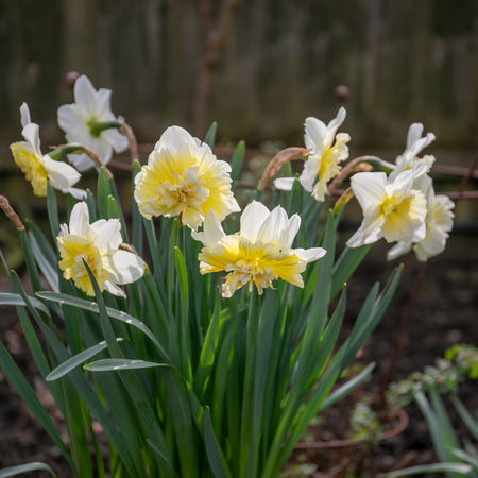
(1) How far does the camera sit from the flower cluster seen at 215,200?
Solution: 745 millimetres
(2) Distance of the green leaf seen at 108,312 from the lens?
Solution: 791 millimetres
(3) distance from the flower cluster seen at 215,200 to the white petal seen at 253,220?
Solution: 31 millimetres
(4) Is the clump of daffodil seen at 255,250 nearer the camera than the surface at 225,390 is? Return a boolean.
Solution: true
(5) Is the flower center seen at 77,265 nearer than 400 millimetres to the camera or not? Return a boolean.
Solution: false
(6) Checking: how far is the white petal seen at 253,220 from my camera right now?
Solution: 744 millimetres
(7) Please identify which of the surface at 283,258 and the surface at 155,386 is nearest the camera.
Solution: the surface at 283,258
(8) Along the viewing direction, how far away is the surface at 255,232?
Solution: 743 millimetres
